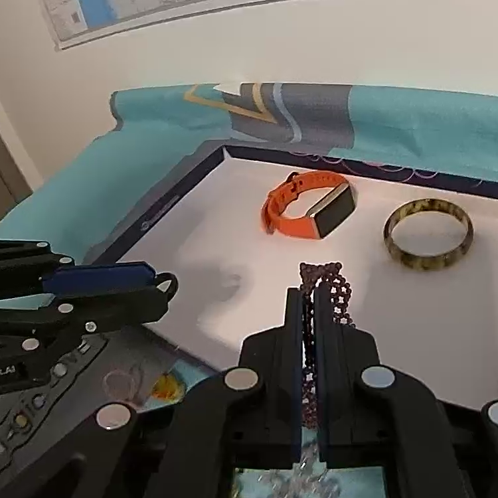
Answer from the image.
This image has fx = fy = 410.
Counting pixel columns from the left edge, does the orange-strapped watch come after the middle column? yes
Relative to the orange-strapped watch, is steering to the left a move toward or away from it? away from
